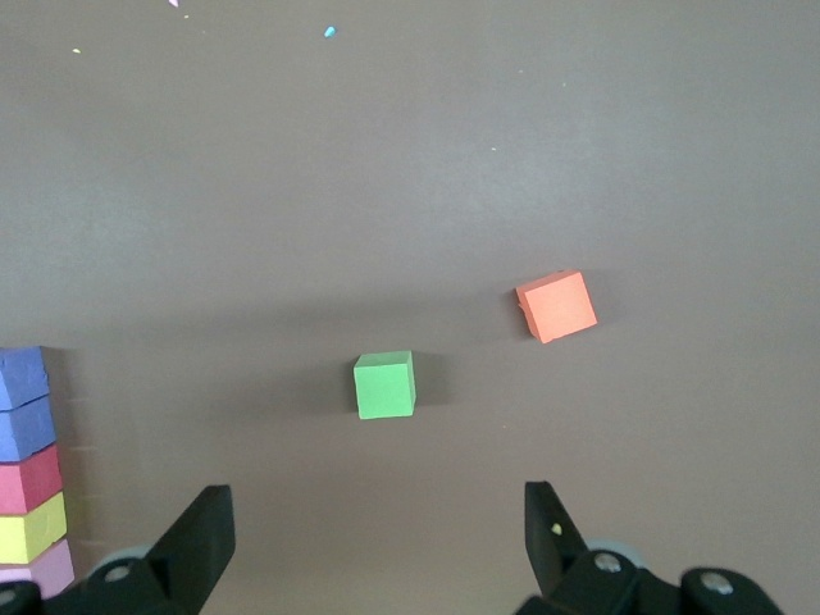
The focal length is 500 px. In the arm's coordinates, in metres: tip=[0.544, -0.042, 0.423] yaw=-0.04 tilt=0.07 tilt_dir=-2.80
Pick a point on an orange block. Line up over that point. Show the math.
Orange block: at (556, 304)
Going straight down, the gripper lands at: (423, 309)
Error right in the image: about 0.141 m
Error up in the image: about 0.014 m
Image right, in the arm's axes = (cos(yaw), sin(yaw)) = (cos(-0.04), sin(-0.04)) = (0.999, -0.040)
Image up, in the arm's axes = (-sin(yaw), cos(yaw)) = (0.040, 0.999)
Move = error right * image right + error up * image up = 0.141 * (0.999, -0.040) + 0.014 * (0.040, 0.999) = (0.141, 0.008) m
New position = tip + move = (0.544, -0.042) + (0.141, 0.008) = (0.685, -0.034) m
Distance to move = sqrt(0.141^2 + 0.008^2) = 0.141 m
Lined up before the move (within 0.02 m)? 0.141 >= 0.02, so no
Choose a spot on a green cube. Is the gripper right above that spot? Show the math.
Green cube: at (382, 374)
Going straight down, the gripper lands at: (423, 309)
Error right in the image: about -0.043 m
Error up in the image: about -0.064 m
Image right, in the arm's axes = (cos(yaw), sin(yaw)) = (cos(-0.04), sin(-0.04)) = (0.999, -0.040)
Image up, in the arm's axes = (-sin(yaw), cos(yaw)) = (0.040, 0.999)
Move = error right * image right + error up * image up = -0.043 * (0.999, -0.040) + (-0.064) * (0.040, 0.999) = (-0.046, -0.062) m
New position = tip + move = (0.544, -0.042) + (-0.046, -0.062) = (0.498, -0.104) m
Distance to move = sqrt((-0.046)^2 + (-0.062)^2) = 0.077 m
Lined up (within 0.02 m)? 0.077 >= 0.02, so no
